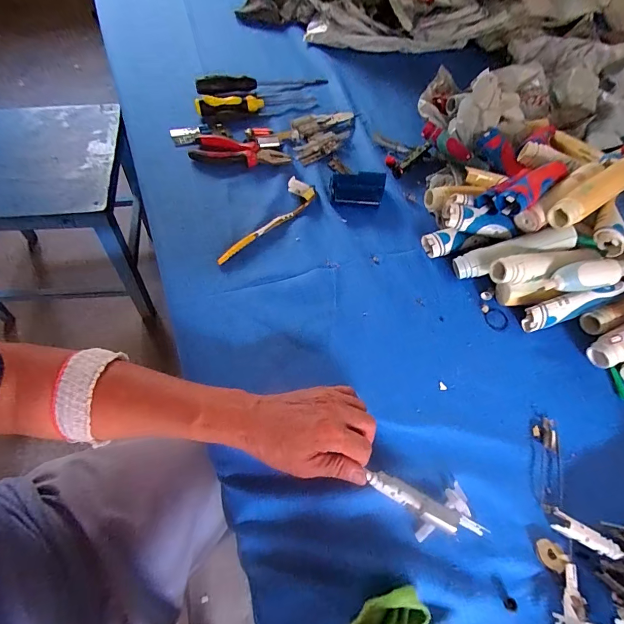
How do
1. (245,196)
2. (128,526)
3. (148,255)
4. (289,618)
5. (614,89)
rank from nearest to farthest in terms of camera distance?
1. (289,618)
2. (128,526)
3. (245,196)
4. (614,89)
5. (148,255)

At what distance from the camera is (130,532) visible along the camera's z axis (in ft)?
1.318

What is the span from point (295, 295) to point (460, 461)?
0.260 m

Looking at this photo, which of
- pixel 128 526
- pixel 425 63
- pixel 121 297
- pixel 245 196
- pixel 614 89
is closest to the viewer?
pixel 128 526

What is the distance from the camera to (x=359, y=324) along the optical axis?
456 mm

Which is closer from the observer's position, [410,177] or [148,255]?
[410,177]

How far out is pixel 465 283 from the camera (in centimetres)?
49.2

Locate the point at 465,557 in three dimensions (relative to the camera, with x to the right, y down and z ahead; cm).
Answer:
(13.9, 22.2, 33.7)

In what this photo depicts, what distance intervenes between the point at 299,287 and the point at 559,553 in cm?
37.3

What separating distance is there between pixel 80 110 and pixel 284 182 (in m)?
0.760

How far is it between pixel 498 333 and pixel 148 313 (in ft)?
3.098

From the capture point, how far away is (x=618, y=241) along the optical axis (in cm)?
43.6

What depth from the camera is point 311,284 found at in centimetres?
47.9

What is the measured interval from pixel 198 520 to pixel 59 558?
0.445ft

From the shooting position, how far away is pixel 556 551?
0.340m

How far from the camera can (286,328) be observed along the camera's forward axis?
0.445 m

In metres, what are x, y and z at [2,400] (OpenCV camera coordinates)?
(-0.269, 0.077, 0.325)

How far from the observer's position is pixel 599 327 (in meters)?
0.449

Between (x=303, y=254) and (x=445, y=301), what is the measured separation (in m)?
0.195

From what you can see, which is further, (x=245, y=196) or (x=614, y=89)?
(x=614, y=89)

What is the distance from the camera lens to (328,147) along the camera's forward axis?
0.611 metres

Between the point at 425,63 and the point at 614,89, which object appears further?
the point at 425,63

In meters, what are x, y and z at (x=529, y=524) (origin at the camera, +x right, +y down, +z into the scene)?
(0.206, 0.201, 0.353)
